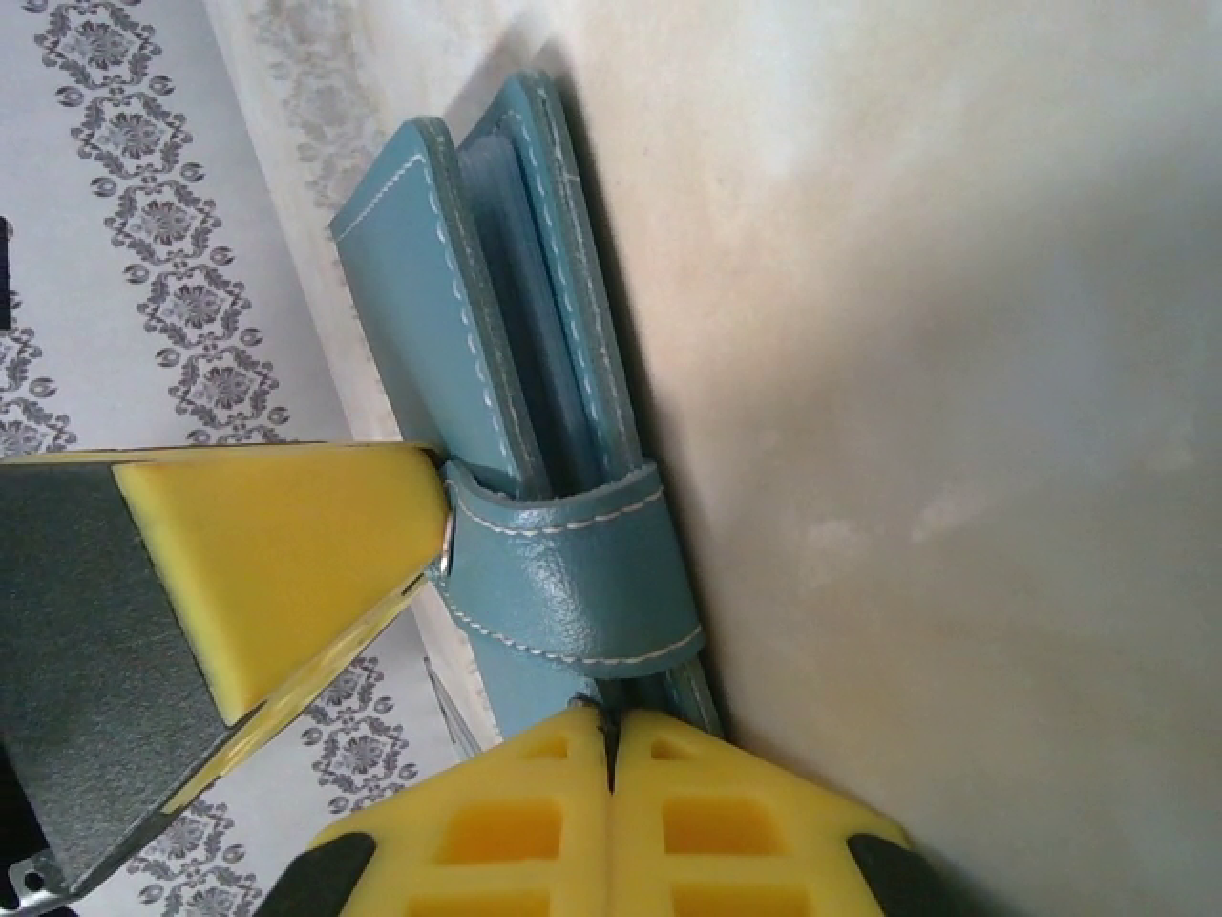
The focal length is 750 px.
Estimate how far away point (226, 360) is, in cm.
53.5
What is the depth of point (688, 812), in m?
0.071
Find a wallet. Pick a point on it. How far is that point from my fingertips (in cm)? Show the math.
Where the fingertips would meet: at (616, 750), depth ≈ 9.3 cm
Wallet: at (464, 243), depth ≈ 7.8 cm
Ahead = object depth - fingertip depth = 7.8 - 9.3 = -1.5 cm
Right of the fingertips ≈ -1.6 cm
Down from the fingertips ≈ -5.8 cm
Distance = √(ahead² + right² + down²) = √((-1.5)² + (-1.6)² + (-5.8)²) = 6.2 cm
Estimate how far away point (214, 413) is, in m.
0.534
